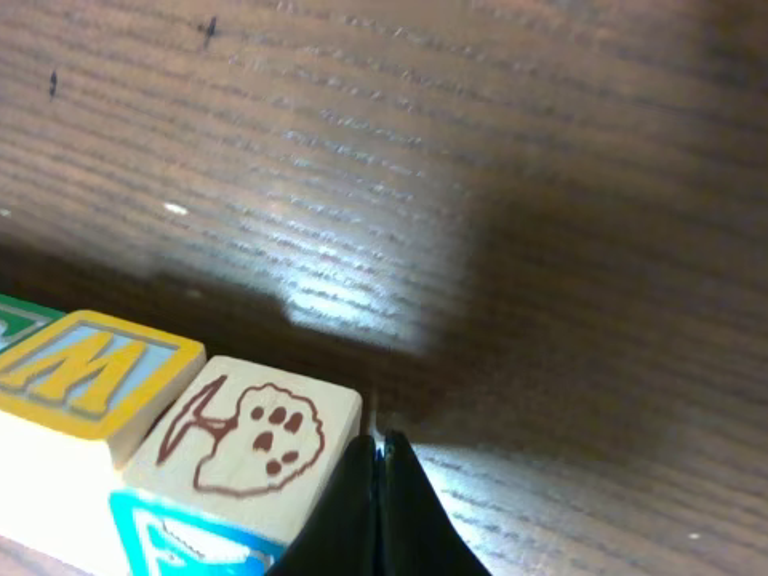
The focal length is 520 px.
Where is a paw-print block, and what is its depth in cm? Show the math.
Position in the image: (236, 456)
Opposite edges: (194, 530), (286, 373)
Size in the image = sqrt((286 - 194)**2 + (530 - 373)**2) = 182 px
Actual size ~ 3.0 cm
Distance from the camera = focal length * actual size / size in the image = 520 * 3.0 / 182 = 8.6 cm
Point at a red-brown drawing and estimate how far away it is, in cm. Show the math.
Position in the image: (268, 440)
Opposite edges: (169, 425), (322, 452)
Size in the image = sqrt((322 - 169)**2 + (452 - 425)**2) = 155 px
Actual size ~ 2.6 cm
Distance from the camera = focal length * actual size / size in the image = 520 * 2.6 / 155 = 8.7 cm
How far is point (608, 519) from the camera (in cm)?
9.6
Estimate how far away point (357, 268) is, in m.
0.099
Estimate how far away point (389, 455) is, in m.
0.081
